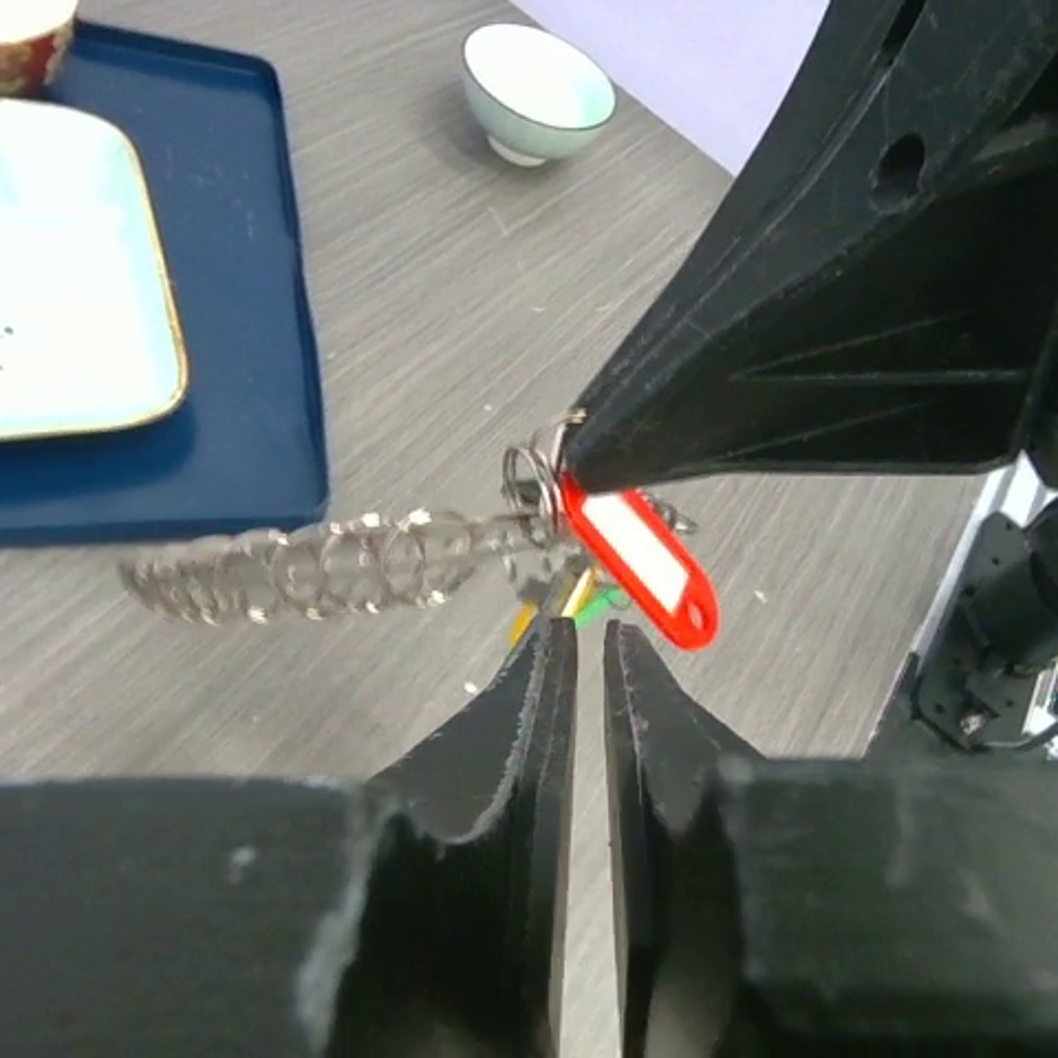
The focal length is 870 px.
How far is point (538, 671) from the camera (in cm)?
11.7
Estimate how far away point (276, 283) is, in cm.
48.5
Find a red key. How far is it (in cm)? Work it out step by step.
Location: (644, 569)
Opposite edges: (594, 496), (712, 638)
Apparent size = √((712 − 594)² + (638 − 496)²) = 185 px
Real size ≈ 3.8 cm
Depth = focal length × real size / apparent size = 870 × 3.8 / 185 = 17.9 cm
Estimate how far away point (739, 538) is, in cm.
51.9
